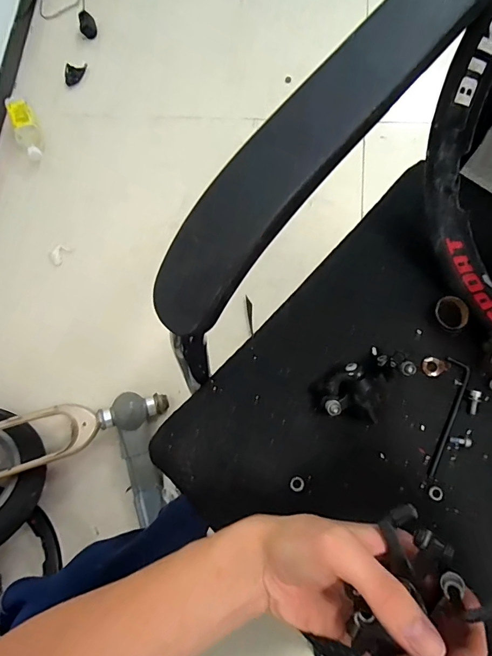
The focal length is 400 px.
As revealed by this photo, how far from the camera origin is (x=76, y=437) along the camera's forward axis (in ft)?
2.445

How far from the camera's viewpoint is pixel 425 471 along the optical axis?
357 mm

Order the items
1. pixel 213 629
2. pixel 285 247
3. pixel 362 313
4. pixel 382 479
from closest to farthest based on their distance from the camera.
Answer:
pixel 213 629
pixel 382 479
pixel 362 313
pixel 285 247

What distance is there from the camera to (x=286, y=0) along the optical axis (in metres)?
1.104

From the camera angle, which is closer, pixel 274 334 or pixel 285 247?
pixel 274 334

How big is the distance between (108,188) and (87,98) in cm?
26.6

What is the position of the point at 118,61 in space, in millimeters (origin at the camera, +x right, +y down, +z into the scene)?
(-344, -718, 1087)

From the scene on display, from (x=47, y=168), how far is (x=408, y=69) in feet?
3.440

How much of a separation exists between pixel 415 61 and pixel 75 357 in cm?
85.8

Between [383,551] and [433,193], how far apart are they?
280 millimetres

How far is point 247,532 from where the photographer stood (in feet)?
0.872

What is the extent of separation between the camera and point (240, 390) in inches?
14.96

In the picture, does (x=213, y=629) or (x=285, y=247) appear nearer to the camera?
(x=213, y=629)

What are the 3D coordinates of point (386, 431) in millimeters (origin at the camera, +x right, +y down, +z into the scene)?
(127, 94, 366)

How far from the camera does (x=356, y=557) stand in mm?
206

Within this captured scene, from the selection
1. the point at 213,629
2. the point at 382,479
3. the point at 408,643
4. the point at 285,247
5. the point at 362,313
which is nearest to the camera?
the point at 408,643

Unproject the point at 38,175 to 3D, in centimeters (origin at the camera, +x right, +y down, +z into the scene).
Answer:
(-53.2, -39.1, 103.0)

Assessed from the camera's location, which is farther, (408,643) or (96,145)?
(96,145)

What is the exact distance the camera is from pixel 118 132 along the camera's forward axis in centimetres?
104.2

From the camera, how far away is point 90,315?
929 millimetres

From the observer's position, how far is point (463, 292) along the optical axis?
1.252 feet

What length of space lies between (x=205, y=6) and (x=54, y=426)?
1167 millimetres

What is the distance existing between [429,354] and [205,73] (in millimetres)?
975
